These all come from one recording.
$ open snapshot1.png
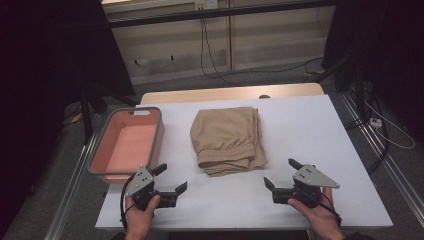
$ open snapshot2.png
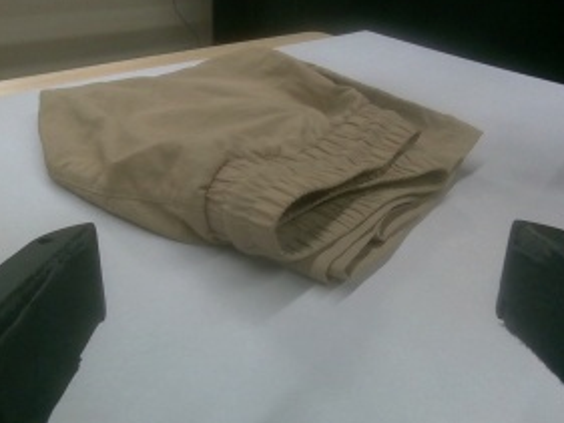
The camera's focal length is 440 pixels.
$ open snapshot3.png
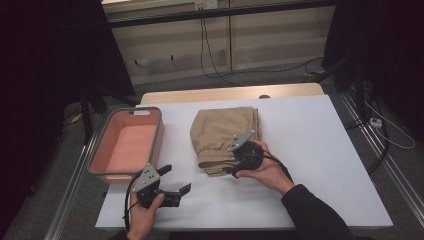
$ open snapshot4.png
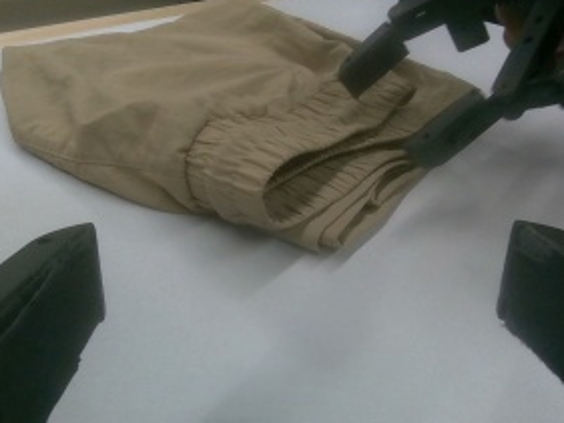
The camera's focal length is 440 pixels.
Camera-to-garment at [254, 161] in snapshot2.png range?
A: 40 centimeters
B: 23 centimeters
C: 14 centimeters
B
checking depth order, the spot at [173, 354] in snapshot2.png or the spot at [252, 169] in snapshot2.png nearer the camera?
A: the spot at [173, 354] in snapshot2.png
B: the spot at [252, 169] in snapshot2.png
A
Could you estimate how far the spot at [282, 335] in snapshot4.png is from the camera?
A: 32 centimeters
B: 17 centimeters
B
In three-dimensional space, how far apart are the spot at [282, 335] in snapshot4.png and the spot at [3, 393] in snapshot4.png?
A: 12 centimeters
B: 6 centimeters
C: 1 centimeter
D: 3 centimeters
A
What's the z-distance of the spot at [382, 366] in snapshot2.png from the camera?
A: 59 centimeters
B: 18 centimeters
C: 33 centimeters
B
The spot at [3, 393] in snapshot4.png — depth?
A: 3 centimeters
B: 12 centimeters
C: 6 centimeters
C
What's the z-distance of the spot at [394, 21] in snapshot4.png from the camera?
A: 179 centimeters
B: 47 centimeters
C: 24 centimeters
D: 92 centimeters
C
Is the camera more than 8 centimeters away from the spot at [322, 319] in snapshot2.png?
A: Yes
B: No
A
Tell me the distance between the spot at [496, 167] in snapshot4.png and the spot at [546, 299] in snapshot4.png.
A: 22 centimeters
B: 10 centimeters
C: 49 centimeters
A
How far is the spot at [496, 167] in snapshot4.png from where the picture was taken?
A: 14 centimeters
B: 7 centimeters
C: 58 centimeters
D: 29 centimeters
D
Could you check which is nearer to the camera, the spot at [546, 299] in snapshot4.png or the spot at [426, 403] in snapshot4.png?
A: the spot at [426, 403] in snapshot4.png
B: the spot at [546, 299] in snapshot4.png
B
